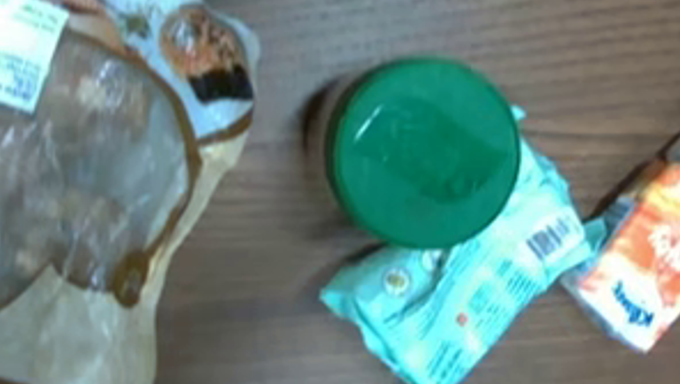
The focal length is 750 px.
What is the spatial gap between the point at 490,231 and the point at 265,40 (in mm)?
127

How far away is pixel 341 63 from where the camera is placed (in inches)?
12.87

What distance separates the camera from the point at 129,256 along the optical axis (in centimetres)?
30.1

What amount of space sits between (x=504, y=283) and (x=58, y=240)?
0.604 ft

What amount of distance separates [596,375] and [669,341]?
0.140ft

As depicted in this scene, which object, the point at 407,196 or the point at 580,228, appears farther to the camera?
the point at 580,228

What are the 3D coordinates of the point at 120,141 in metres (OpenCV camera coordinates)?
(-0.083, -0.019, 0.293)

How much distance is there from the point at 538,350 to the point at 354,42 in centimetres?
17.0

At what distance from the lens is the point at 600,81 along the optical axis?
34.3cm

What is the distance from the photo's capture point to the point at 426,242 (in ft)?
0.83

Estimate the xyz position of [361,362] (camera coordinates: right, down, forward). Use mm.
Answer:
(11, 78, 343)

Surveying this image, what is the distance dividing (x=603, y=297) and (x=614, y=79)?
0.337ft

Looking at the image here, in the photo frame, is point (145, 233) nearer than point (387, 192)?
No

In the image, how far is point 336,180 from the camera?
0.25 m

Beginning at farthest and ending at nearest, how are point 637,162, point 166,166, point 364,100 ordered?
point 637,162 → point 166,166 → point 364,100

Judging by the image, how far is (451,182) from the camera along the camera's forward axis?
0.25 meters

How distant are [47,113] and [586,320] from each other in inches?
10.07

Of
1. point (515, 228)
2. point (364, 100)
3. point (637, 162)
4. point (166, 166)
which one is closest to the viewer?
point (364, 100)

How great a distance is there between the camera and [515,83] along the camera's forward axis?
33.8cm

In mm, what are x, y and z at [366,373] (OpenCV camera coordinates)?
(13, 84, 344)

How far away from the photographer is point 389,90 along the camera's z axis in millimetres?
245

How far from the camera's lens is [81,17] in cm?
28.4

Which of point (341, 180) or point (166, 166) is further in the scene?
point (166, 166)
